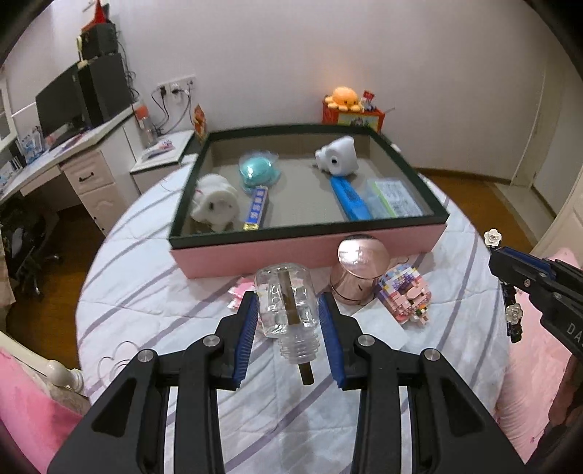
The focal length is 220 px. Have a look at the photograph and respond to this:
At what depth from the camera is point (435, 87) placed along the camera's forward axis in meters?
1.065

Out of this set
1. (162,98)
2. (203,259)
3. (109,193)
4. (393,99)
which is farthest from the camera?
(393,99)

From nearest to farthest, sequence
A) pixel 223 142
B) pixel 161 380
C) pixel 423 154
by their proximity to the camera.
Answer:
1. pixel 161 380
2. pixel 223 142
3. pixel 423 154

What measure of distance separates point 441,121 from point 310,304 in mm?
1949

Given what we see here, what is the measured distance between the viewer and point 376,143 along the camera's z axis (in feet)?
1.086

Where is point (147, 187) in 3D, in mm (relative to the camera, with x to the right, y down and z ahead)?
(-757, -286, 1035)

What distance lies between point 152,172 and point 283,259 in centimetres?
108.6

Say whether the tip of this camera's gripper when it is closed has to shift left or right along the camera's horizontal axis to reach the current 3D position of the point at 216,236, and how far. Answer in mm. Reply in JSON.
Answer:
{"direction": "left", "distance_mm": 58}

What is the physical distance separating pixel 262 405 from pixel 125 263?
22.2 cm

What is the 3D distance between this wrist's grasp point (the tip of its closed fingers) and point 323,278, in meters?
0.094

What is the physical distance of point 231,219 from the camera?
245 millimetres

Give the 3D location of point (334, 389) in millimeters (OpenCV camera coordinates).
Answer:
(38, 118, 146)

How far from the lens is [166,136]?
1.135m

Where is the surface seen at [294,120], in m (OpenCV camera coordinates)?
(0.051, -0.743, 1.261)

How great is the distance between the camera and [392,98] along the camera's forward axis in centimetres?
116.6

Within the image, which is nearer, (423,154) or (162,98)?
(162,98)

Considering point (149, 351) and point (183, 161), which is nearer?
point (149, 351)

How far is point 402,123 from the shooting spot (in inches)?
51.60

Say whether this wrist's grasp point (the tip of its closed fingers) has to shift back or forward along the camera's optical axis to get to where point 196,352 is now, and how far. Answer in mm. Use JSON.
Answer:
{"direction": "back", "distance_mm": 61}

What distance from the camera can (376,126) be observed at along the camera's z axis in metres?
1.123

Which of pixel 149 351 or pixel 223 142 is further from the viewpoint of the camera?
pixel 223 142

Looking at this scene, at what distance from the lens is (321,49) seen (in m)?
0.917

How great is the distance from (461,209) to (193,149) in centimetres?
194.6

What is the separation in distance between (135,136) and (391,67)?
1600 mm

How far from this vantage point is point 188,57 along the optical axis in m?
0.847

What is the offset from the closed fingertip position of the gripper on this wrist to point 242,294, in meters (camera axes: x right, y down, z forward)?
(-0.038, 0.011, 0.056)

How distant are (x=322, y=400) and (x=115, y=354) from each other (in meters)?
0.196
